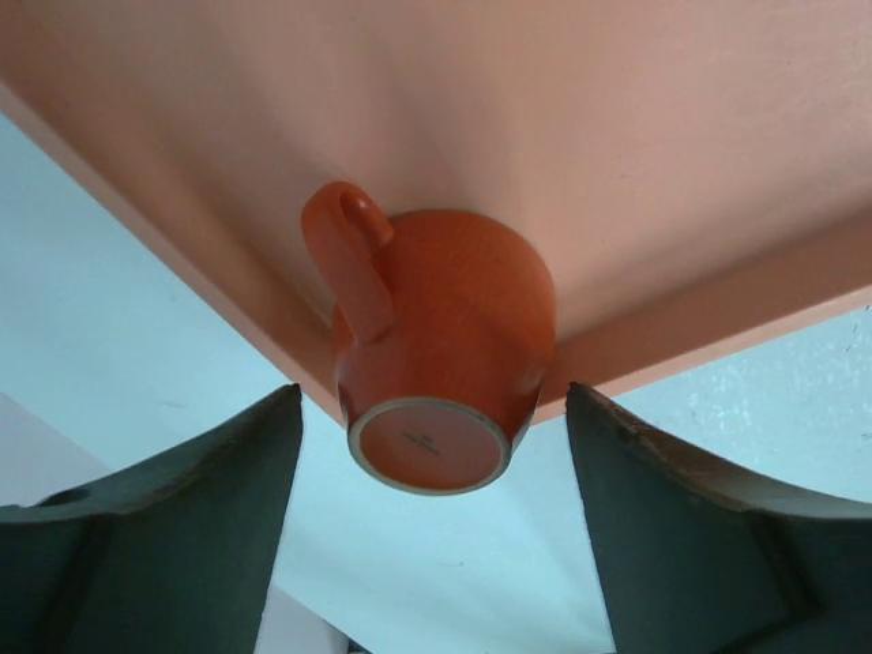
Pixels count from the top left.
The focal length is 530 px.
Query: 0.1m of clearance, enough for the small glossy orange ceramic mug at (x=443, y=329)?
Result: Yes
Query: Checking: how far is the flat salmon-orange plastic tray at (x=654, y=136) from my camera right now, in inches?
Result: The camera is 5.0in from the flat salmon-orange plastic tray at (x=654, y=136).
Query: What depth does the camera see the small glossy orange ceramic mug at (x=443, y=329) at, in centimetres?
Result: About 12.2cm.
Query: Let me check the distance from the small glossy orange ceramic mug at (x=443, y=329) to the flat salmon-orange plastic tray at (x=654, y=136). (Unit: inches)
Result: approx 2.7in
